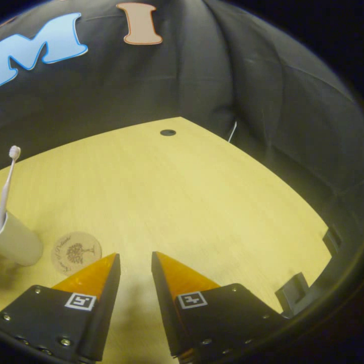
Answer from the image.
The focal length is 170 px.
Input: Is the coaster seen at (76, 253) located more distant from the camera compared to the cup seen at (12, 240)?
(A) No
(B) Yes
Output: B
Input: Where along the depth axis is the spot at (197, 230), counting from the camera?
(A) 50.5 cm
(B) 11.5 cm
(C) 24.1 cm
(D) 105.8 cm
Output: C
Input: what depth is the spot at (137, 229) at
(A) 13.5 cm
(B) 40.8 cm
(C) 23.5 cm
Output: C
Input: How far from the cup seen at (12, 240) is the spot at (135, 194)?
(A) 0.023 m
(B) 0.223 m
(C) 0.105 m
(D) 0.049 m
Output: B
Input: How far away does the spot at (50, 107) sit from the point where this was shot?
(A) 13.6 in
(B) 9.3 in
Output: A
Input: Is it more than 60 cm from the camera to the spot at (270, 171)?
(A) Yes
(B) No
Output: B
